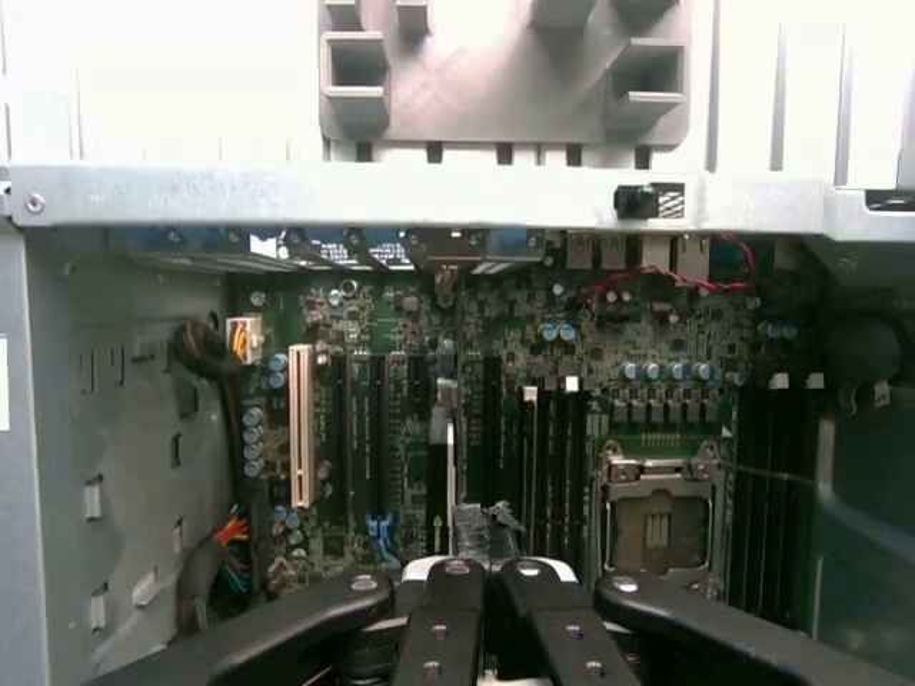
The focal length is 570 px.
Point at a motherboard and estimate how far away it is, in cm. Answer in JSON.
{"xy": [564, 389], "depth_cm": 29.8}
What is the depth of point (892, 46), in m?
0.322
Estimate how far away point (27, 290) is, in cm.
15.7
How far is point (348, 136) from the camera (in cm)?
30.9
